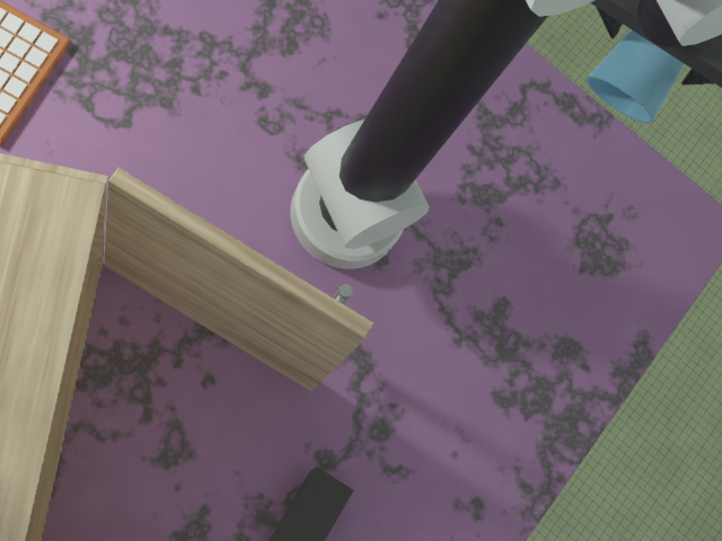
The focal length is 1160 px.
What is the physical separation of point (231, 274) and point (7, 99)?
0.341m

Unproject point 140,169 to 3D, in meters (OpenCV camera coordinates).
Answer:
(-0.216, -0.099, 1.130)

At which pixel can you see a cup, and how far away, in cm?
(635, 78), 107.3 cm

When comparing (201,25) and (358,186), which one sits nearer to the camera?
(358,186)

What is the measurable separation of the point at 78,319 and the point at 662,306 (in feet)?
1.951

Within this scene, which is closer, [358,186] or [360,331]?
[360,331]

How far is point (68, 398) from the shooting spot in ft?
3.435

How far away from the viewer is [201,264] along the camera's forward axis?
0.939 metres

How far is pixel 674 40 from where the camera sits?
0.935m

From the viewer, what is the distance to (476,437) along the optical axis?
3.710ft

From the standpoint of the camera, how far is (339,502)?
105.0 centimetres

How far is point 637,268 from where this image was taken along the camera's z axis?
4.010 ft

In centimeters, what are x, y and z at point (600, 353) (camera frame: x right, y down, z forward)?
(24.3, 8.4, 118.6)

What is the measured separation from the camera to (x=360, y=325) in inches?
35.10

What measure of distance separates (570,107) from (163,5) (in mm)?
446

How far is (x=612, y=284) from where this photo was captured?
121.0cm

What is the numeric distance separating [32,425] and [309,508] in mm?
313

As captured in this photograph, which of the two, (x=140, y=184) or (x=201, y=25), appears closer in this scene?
(x=140, y=184)
